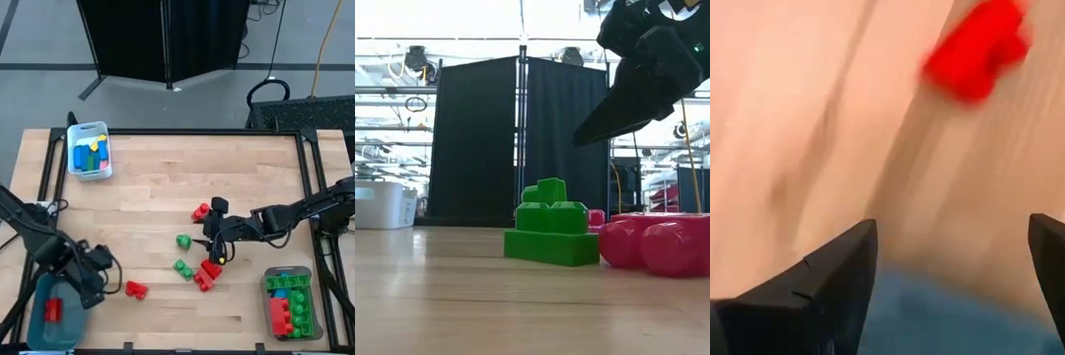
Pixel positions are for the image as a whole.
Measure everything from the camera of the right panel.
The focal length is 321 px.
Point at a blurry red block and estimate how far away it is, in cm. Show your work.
Pixel: (978, 59)
Opposite edges: (956, 27), (1001, 69)
Size in the image = sqrt((1001 - 956)^2 + (69 - 27)^2) = 62 px
Physical size ≈ 3.7 cm
Depth = focal length * physical size / size in the image = 321 * 3.7 / 62 = 19.2 cm
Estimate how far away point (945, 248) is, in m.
0.231
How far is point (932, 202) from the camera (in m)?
0.222
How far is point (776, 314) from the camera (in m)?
0.048
